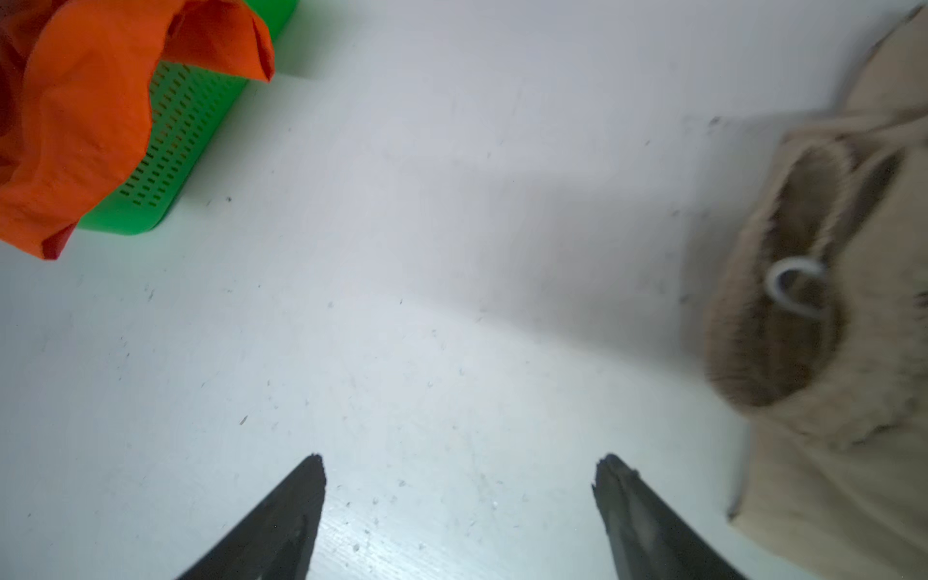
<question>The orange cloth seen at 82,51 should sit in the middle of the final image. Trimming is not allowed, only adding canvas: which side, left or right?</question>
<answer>left</answer>
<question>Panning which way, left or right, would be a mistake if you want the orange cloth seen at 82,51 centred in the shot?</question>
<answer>right</answer>
